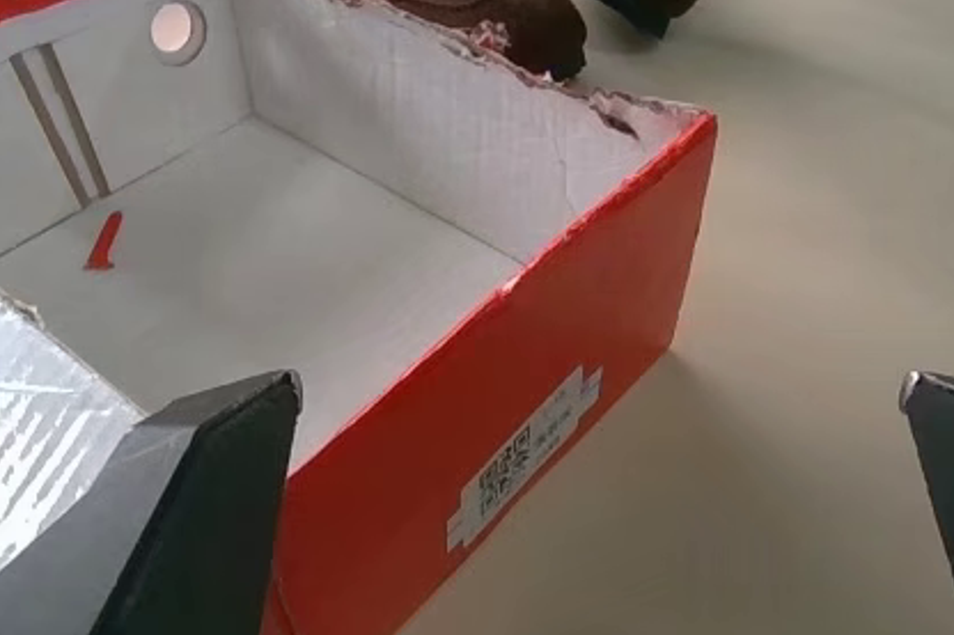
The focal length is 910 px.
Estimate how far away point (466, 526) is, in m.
0.18
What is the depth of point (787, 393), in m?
0.21
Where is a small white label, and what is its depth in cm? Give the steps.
Location: (546, 427)
Opposite edges: (448, 537), (599, 371)
Span in pixels = √((599 - 448)² + (537 - 371)²) = 224 px
True span ≈ 4.7 cm
Depth = focal length · true span / span in pixels = 910 · 4.7 / 224 = 19.1 cm
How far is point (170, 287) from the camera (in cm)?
24.3
